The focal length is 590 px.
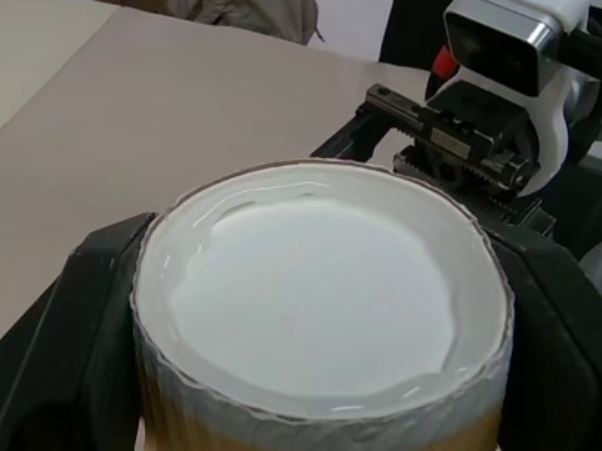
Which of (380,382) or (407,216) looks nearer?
(380,382)

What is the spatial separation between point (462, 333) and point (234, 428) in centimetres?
2.9

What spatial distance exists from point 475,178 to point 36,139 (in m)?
0.31

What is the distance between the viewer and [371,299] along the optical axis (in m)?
0.08

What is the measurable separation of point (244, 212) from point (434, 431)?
40 millimetres

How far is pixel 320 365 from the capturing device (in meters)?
0.07

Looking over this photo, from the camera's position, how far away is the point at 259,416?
62 millimetres

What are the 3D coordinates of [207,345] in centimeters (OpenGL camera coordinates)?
(-1.1, -1.4, -6.9)

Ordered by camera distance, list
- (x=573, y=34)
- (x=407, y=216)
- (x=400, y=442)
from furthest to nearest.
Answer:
(x=573, y=34), (x=407, y=216), (x=400, y=442)

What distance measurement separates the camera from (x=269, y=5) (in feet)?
3.27

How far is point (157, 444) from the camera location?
7.5 cm

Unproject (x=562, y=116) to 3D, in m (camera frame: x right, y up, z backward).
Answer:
(0.106, 0.045, -0.246)

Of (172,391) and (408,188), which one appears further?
(408,188)

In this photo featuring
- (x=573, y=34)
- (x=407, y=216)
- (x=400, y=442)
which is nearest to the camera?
(x=400, y=442)

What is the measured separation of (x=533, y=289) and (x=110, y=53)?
21.84 inches

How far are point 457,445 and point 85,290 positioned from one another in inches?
1.82

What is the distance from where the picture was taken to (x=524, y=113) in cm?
24.0

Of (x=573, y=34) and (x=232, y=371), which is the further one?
(x=573, y=34)

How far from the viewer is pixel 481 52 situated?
0.23 meters

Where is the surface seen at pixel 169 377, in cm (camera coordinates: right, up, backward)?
(-1.5, -1.7, -6.6)

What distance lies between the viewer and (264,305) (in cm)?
7.5

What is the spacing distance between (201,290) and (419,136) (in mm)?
195

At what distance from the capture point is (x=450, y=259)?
0.08 metres
